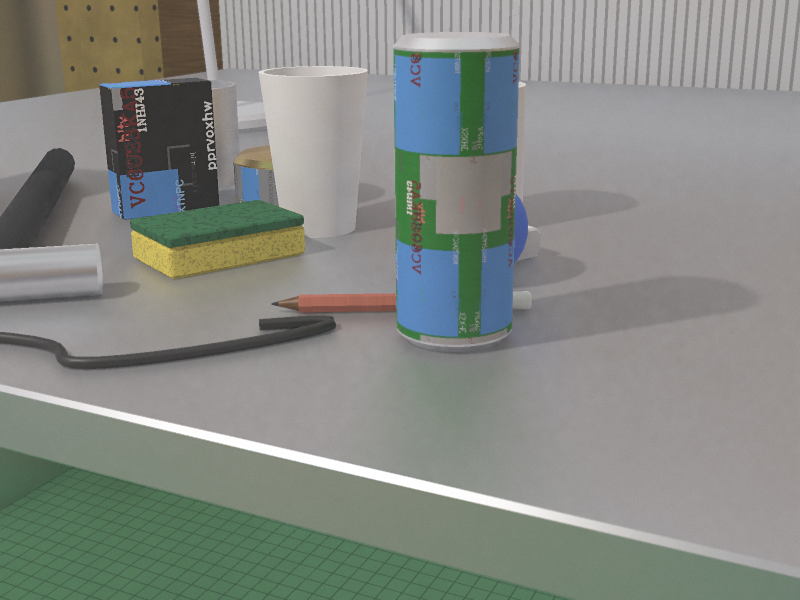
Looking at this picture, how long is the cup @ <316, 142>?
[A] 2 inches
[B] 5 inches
[B] 5 inches
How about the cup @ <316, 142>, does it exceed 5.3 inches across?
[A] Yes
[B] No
[B] No
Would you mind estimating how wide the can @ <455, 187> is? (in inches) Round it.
2 inches
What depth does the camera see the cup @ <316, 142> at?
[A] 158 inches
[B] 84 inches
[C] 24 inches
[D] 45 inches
[C] 24 inches
